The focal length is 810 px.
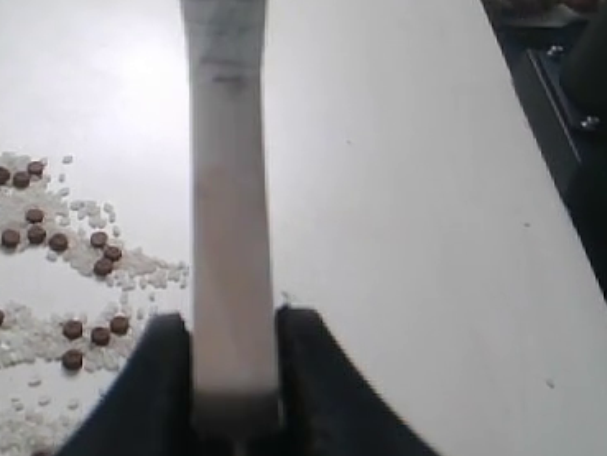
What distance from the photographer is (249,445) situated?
0.10 meters

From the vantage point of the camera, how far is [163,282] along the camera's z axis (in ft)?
1.12

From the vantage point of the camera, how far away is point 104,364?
1.008 feet

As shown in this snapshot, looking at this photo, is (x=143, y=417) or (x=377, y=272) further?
(x=377, y=272)

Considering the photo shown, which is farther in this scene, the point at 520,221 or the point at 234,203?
the point at 520,221

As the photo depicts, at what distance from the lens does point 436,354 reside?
35.7 centimetres

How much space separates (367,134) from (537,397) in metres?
0.17

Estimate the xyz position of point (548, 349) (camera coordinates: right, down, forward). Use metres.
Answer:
(0.106, 0.052, 0.376)

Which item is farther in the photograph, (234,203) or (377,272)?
(377,272)

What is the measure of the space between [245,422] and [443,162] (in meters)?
0.37

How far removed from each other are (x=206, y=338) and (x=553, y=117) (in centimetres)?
41.3

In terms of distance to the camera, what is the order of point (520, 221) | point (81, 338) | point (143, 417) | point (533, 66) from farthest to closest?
point (533, 66)
point (520, 221)
point (81, 338)
point (143, 417)

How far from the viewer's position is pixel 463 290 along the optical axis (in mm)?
388

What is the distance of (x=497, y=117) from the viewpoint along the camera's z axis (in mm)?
497

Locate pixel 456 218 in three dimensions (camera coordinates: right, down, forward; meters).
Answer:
(0.077, -0.006, 0.422)

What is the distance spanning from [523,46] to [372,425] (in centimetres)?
49.0

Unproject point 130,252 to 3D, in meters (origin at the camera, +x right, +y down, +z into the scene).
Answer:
(-0.075, 0.011, 0.348)

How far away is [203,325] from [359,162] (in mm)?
339

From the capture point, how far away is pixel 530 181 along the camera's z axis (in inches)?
18.14

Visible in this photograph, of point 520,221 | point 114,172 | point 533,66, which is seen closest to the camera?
point 114,172

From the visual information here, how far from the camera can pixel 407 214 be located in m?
0.41

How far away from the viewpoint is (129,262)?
343 millimetres

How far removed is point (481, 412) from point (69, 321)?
16.8cm
